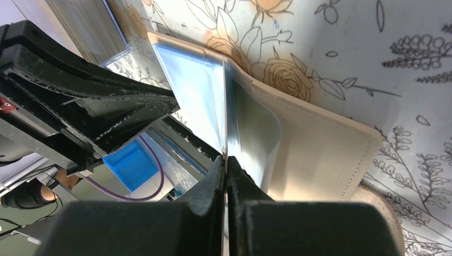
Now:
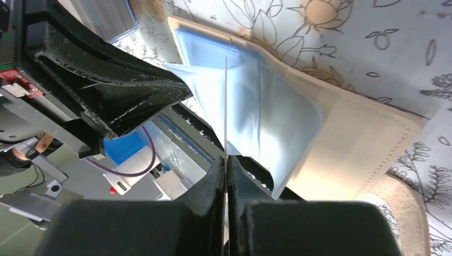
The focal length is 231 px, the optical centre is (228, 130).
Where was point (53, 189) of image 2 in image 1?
hidden
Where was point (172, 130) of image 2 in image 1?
[175, 150]
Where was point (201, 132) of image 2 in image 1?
[199, 149]
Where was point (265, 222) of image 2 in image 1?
on the gripper
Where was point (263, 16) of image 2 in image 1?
[222, 13]
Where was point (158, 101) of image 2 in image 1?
[145, 115]
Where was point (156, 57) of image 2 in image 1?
[150, 77]
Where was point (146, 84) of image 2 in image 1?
[126, 98]
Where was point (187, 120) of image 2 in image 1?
[185, 138]
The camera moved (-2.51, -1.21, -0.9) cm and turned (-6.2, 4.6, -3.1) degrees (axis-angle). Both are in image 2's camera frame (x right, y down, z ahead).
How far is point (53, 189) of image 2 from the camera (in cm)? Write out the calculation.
Match in image 1: hidden, so can't triangulate
Depth by eye ≈ 83.3 cm
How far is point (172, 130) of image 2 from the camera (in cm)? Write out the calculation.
Match in image 1: (175, 150)
Lens distortion: small
With the camera's turn undone = (175, 150) rotated by (6.2, -4.6, 3.1) degrees = (155, 122)
Parallax in x = 155 − 172 = -17 px
Pixels from centre = 155 − 228 = -73 px
Depth = (focal length × move right − pixels from centre × move ahead) / parallax = (231 × (-2.51) − (-73) × (-0.9)) / (-17) = (-579.81 − 65.7) / (-17) = -645.51 / (-17) = 38.0 cm
